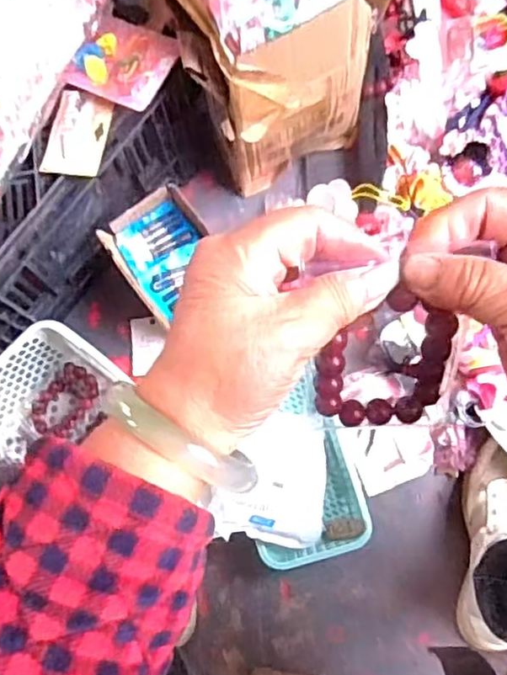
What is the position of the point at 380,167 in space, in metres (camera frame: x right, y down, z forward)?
(0.152, -0.194, 0.804)

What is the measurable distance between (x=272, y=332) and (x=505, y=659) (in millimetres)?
640

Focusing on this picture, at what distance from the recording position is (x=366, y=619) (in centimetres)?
70.4

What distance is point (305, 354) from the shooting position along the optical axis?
24.4 cm

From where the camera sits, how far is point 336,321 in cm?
25.3

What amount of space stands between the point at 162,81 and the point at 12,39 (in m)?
0.132

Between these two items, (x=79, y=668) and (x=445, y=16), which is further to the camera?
(x=445, y=16)

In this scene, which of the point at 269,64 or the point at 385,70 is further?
the point at 385,70

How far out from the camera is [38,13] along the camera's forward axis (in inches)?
24.25

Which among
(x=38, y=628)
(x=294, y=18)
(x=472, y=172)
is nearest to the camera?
(x=38, y=628)

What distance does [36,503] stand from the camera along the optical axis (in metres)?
0.237

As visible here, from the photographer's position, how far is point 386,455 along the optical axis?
2.312 ft

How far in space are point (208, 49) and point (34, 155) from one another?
197 millimetres

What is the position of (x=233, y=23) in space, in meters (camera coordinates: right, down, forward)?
(-0.016, -0.252, 0.576)

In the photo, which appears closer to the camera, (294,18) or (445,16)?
(294,18)

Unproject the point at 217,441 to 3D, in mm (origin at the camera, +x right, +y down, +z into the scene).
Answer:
(-14, 43, 250)

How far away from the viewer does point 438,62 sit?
824 millimetres

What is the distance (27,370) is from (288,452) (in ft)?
1.060

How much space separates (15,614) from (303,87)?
0.559 m

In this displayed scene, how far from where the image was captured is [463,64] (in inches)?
32.53

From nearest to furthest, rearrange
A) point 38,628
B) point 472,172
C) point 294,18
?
point 38,628 → point 294,18 → point 472,172

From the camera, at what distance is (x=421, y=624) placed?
69.7cm

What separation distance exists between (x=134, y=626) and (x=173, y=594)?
0.79 inches
